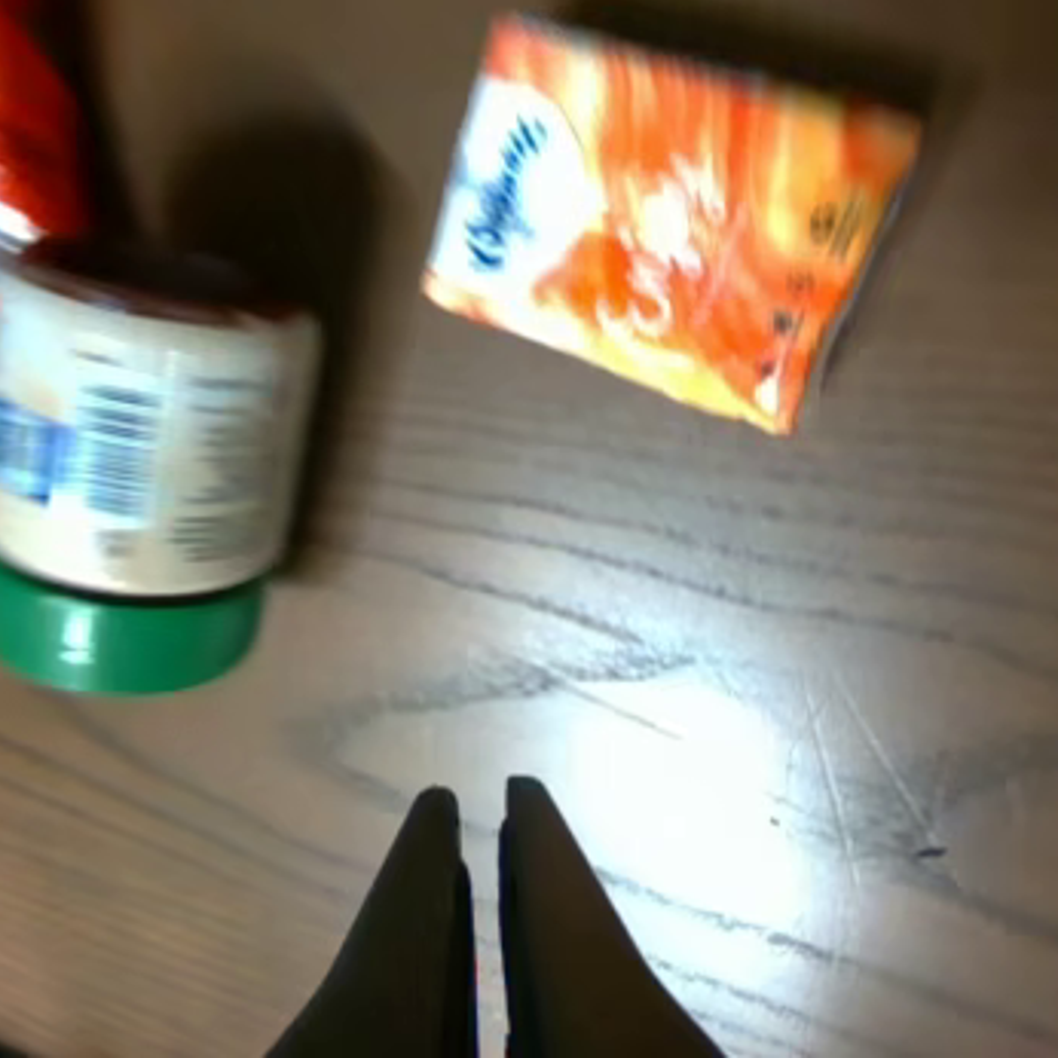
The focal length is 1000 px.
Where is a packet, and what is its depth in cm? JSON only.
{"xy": [668, 203], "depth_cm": 16.5}
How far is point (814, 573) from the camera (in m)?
0.201
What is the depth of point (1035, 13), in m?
0.165
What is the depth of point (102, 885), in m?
0.313
